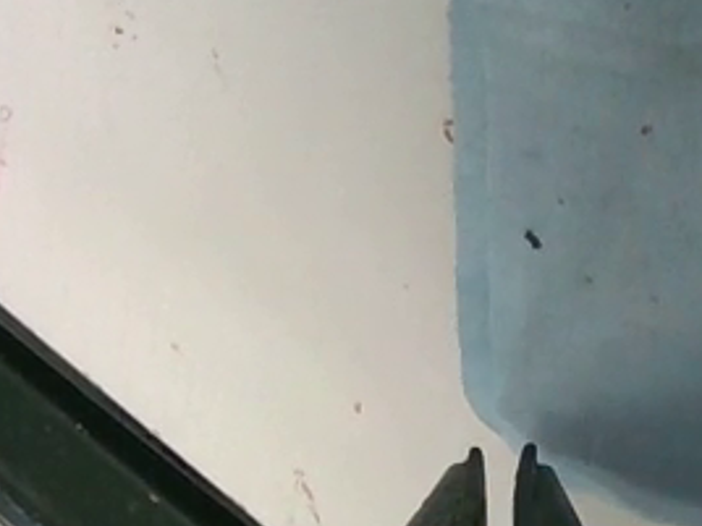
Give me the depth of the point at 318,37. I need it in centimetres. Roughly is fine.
About 15 centimetres.
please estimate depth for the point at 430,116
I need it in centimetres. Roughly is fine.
About 14 centimetres.
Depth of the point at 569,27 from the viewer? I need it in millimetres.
About 122 millimetres.
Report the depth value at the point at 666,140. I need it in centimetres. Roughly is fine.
About 12 centimetres.
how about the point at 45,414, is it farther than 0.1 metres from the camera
Yes.
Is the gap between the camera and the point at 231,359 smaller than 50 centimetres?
Yes.
